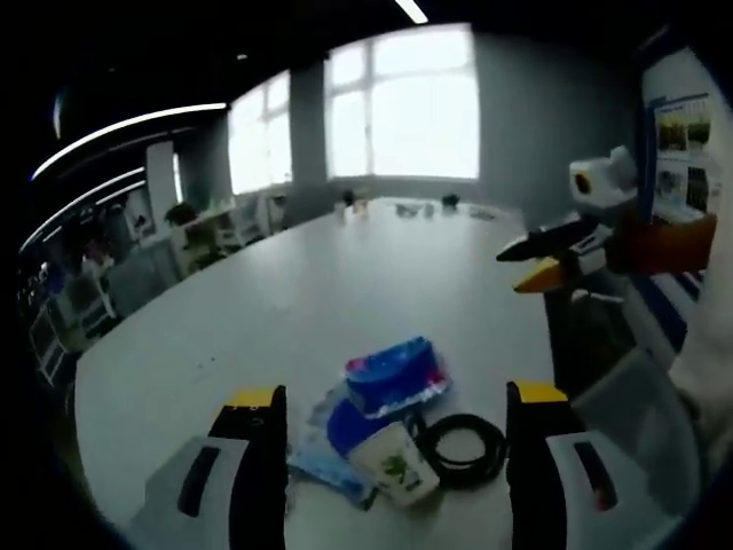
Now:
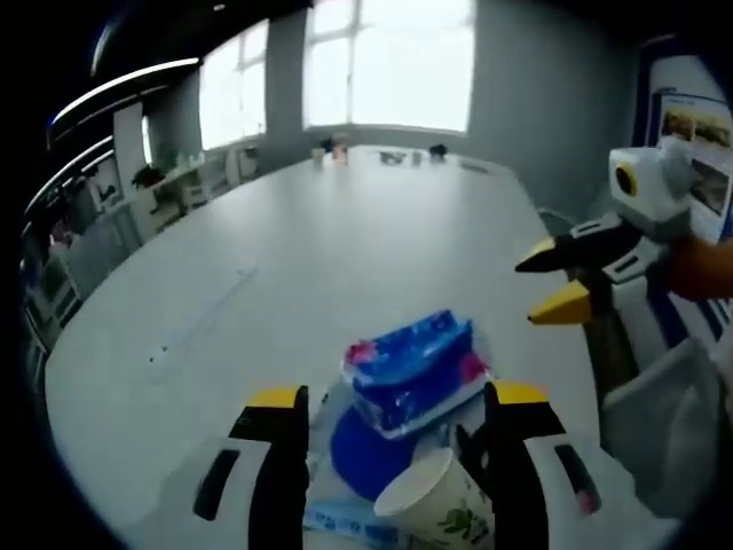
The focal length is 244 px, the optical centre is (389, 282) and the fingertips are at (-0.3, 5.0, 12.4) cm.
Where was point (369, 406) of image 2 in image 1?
[356, 396]
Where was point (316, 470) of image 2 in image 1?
[316, 438]
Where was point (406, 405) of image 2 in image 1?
[382, 396]
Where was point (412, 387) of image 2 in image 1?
[388, 385]
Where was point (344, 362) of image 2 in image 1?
[344, 368]
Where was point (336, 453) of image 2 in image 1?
[330, 429]
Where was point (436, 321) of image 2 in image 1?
[413, 343]
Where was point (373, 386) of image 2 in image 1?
[358, 383]
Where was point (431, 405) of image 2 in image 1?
[402, 398]
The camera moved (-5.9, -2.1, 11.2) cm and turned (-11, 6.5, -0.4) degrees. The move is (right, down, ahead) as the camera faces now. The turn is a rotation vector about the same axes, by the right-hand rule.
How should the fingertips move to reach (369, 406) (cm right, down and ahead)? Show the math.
Match in image 1: (356, 396)
Lens distortion: small
Without the rotation = (356, 396) rotated by (11, -6.5, 0.4) degrees = (330, 344)
Shift in y = 344 − 406 = -62 px
Pixels from centre = 344 − 282 = 62 px
Depth = (focal length × move down − pixels from centre × move ahead) ÷ shift = (244 × (-2.1) − 62 × 11.2) ÷ (-62) = (-512.4 − 694.4) ÷ (-62) = -1206.8 ÷ (-62) = 19.5 cm
Right of the camera ≈ -1.7 cm
Down from the camera ≈ 10.9 cm
Offset = (right, down, depth) − fingertips = (-1.7, 10.9, 19.5) − (-0.3, 5.0, 12.4) = (-1.4, 5.9, 7.1) cm
Would the fingertips close on that exact spot? no
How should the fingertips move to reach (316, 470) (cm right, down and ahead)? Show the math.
Match in image 1: (316, 438)
Lens distortion: too large to triangulate
Depth ≈ 15.9 cm
Right of the camera ≈ -6.4 cm
Down from the camera ≈ 16.4 cm
Offset = (right, down, depth) − fingertips = (-6.4, 16.4, 15.9) − (-0.3, 5.0, 12.4) = (-6.1, 11.4, 3.5) cm
Would the fingertips close on that exact spot? no
